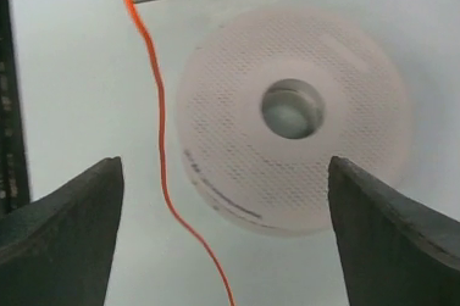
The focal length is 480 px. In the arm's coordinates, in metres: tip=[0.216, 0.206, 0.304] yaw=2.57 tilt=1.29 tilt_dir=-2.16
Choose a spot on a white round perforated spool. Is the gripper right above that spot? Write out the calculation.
White round perforated spool: at (262, 178)
Spot straight below the gripper: (204, 264)
Gap right in the picture ≈ 0.044 m
Gap up in the picture ≈ 0.059 m
Picture right, in the arm's axes = (cos(yaw), sin(yaw)) = (cos(2.57), sin(2.57)) = (-0.841, 0.541)
Picture up, in the arm's axes = (-sin(yaw), cos(yaw)) = (-0.541, -0.841)
Move = gap right · picture right + gap up · picture up = 0.044 · (-0.841, 0.541) + 0.059 · (-0.541, -0.841) = (-0.069, -0.026) m
Target = tip + move = (0.216, 0.206) + (-0.069, -0.026) = (0.147, 0.180) m
Length of the move = √((-0.069)² + (-0.026)²) = 0.074 m
Lined up (within 0.02 m)? 0.074 ≥ 0.02, so no
